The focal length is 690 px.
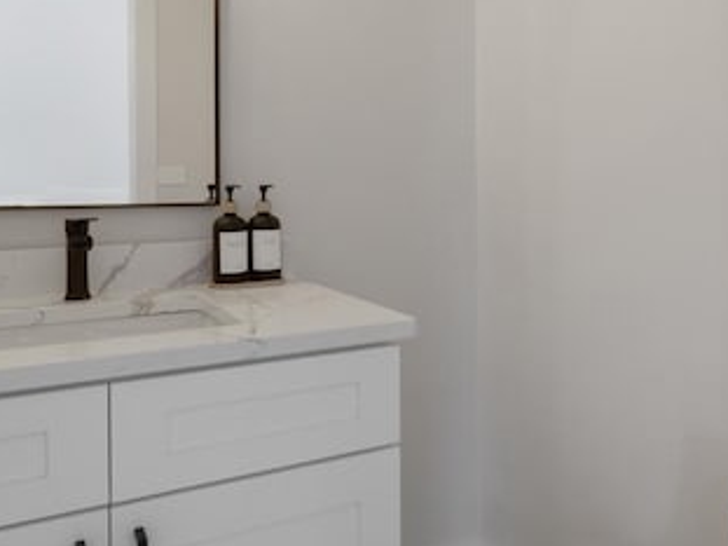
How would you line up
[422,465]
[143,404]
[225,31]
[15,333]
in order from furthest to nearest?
[422,465] → [225,31] → [15,333] → [143,404]

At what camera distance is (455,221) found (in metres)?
1.92

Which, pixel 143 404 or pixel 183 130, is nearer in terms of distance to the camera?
pixel 143 404

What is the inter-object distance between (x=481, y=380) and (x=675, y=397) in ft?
2.06

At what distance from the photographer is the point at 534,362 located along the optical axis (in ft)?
5.89

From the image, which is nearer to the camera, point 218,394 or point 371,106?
point 218,394

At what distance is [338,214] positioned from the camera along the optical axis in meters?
1.76

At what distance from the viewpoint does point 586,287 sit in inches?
63.6

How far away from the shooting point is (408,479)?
1916mm

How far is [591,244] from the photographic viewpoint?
62.7 inches

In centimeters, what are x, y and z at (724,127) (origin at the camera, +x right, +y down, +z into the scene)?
(67, -27, 128)

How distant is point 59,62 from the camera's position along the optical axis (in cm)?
139

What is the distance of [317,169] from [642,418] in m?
0.92

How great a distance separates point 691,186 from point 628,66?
30 cm

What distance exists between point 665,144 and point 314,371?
84 cm

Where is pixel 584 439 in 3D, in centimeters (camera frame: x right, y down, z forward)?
(51, 37, 167)

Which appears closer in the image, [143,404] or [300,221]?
[143,404]

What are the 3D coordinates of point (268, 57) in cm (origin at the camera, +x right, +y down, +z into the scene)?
(-23, -52, 161)

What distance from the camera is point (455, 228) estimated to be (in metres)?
1.92

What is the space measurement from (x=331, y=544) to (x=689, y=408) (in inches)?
29.3

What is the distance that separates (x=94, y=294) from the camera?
1470mm

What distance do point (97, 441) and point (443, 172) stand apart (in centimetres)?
118

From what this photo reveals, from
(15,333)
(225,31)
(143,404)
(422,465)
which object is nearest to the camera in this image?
(143,404)
